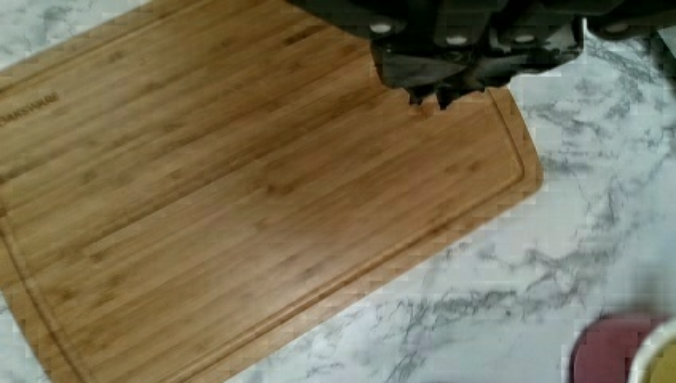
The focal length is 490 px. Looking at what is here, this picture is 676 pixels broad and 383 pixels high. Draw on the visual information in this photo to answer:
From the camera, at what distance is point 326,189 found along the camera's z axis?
1.291ft

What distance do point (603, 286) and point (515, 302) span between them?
78mm

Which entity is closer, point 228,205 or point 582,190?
point 228,205

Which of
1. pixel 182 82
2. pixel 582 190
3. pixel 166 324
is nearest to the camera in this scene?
pixel 166 324

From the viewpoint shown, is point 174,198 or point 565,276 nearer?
point 174,198

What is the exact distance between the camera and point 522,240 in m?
0.41

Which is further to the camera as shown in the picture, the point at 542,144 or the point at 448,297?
the point at 542,144

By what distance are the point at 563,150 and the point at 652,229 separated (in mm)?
102

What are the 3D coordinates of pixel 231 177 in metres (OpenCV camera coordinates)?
(-0.090, -0.007, 0.388)

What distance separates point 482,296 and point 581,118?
183mm

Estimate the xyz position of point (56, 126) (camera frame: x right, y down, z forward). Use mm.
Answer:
(-226, -47, 386)

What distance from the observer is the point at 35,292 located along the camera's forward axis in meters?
0.36

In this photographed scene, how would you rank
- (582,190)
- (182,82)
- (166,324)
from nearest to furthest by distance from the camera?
(166,324) < (182,82) < (582,190)

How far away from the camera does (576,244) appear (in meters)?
0.42

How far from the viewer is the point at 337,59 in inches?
16.30

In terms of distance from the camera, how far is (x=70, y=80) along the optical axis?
1.293 feet

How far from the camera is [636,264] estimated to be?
0.42m

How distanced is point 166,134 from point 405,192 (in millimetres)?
196

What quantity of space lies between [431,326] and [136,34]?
0.34 m

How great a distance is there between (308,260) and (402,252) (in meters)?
0.08

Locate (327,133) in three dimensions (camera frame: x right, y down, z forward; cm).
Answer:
(-1.5, -4.4, 40.2)

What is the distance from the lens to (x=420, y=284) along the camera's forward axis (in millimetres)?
399

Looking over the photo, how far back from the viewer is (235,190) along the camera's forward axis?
387 mm
